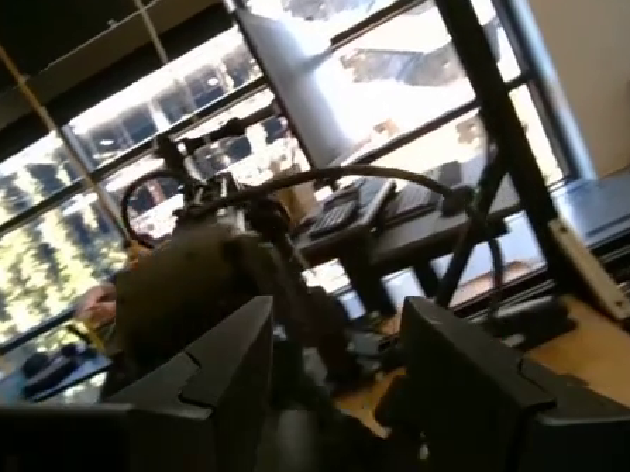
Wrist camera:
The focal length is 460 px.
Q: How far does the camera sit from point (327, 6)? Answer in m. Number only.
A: 3.323
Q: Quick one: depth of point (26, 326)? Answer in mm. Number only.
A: 3642
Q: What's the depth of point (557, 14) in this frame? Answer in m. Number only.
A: 3.135
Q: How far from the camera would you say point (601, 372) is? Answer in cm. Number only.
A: 51.0
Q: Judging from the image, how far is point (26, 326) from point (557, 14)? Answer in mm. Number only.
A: 4631
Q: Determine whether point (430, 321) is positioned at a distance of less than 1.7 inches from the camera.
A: no
